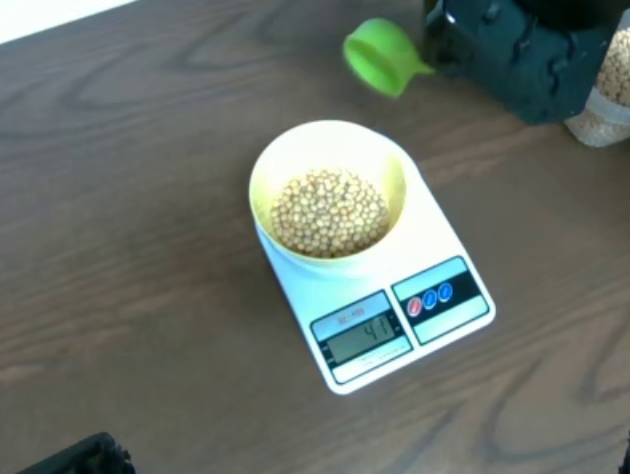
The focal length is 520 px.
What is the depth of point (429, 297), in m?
0.43
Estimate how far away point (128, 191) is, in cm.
47.0
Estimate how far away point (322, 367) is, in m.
0.41
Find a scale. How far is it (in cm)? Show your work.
Position in the image: (392, 301)
Endpoints: (300, 125), (418, 360)
Size in the image = sqrt((418 - 300)^2 + (360 - 125)^2) = 263 px
Physical size: about 20.5 cm
Depth = focal length * physical size / size in the image = 520 * 20.5 / 263 = 40.5 cm
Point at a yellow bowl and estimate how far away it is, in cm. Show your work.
Position in the image: (320, 144)
Endpoints: (256, 165), (398, 220)
Size in the image = sqrt((398 - 256)^2 + (220 - 165)^2) = 152 px
Physical size: about 11.7 cm
Depth = focal length * physical size / size in the image = 520 * 11.7 / 152 = 40.0 cm
